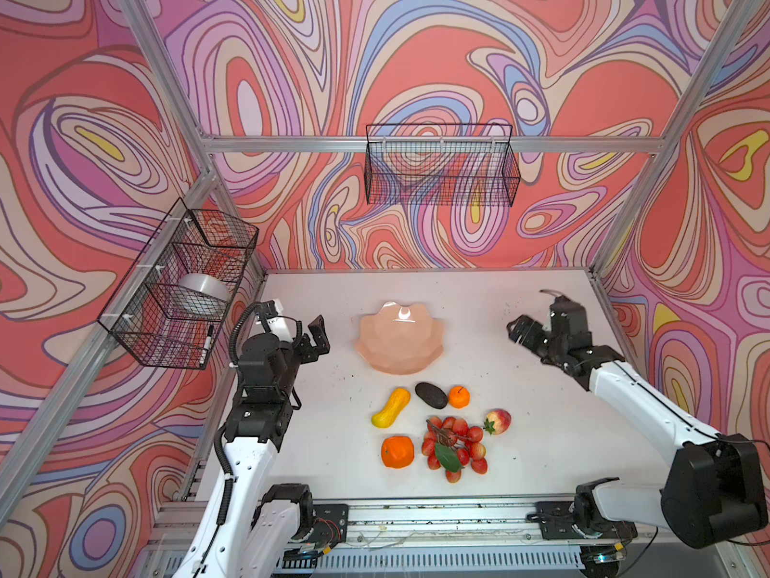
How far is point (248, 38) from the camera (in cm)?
76.7
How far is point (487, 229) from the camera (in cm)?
116.7
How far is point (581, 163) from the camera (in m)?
0.996
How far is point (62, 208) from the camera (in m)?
0.567
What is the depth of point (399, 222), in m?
1.137
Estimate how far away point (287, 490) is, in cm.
66.6
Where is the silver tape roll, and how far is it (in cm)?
(207, 282), 76.2 cm
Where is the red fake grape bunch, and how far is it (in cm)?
(451, 443), 82.2 cm
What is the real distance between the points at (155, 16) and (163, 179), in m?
0.320
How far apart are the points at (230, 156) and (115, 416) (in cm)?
68.4
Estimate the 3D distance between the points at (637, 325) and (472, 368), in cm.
52.2
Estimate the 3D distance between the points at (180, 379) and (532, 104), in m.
1.101
